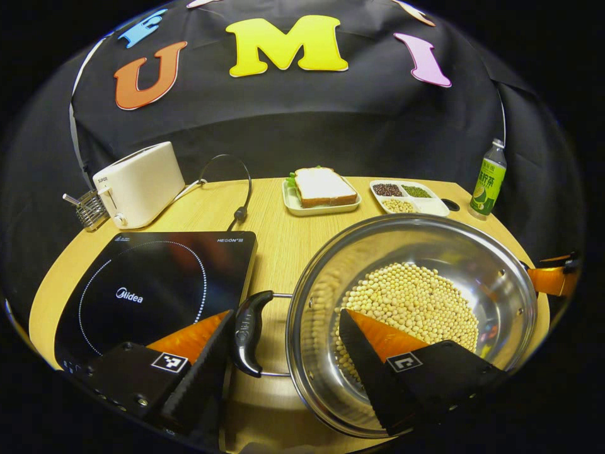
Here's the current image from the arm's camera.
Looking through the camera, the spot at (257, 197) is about 40.1 centimeters away.
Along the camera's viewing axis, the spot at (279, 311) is 19.1 centimeters out.
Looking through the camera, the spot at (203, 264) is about 18.5 centimeters away.
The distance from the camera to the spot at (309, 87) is 40.7 centimeters.
